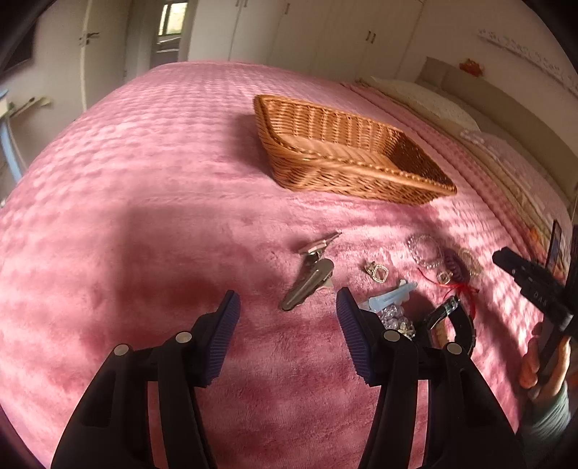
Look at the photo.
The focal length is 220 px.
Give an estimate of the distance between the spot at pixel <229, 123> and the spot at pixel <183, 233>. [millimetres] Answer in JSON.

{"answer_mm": 236}

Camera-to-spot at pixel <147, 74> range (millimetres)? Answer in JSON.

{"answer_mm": 572}

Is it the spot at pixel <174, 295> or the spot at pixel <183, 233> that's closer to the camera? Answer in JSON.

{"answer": "spot at pixel <174, 295>"}

